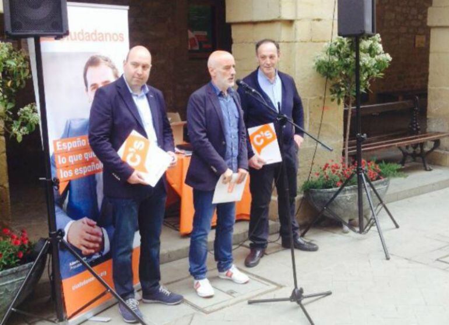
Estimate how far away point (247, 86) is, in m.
4.301
